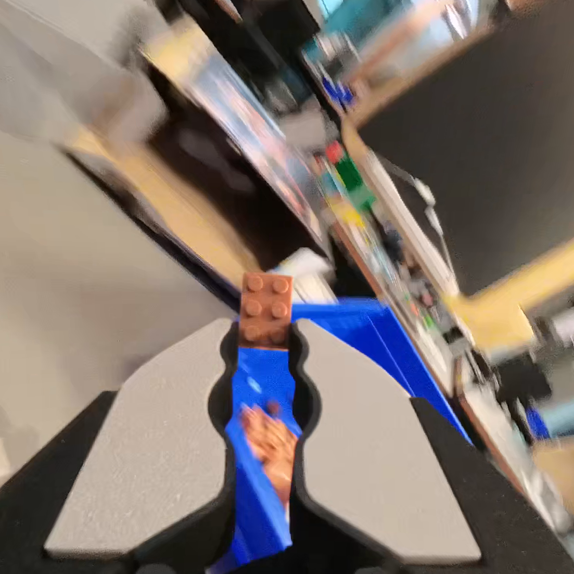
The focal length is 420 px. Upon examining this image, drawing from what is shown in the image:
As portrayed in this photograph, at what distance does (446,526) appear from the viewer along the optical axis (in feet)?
0.210

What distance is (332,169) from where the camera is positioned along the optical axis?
6.378 feet

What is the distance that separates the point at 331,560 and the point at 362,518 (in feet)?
0.033

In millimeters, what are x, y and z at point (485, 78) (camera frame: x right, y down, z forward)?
(243, -250, 583)

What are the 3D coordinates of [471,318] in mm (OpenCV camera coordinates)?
(238, 47, 561)

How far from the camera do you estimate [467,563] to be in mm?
59

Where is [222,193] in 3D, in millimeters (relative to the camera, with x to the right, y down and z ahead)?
(-83, -112, 547)

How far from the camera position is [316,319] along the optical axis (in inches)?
12.62

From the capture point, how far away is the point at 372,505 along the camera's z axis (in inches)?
2.63

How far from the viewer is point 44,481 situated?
66 millimetres

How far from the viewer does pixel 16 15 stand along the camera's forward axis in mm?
399

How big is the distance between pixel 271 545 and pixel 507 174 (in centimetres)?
53.4

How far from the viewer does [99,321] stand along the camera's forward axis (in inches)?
10.16

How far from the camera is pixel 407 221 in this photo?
57.0 cm
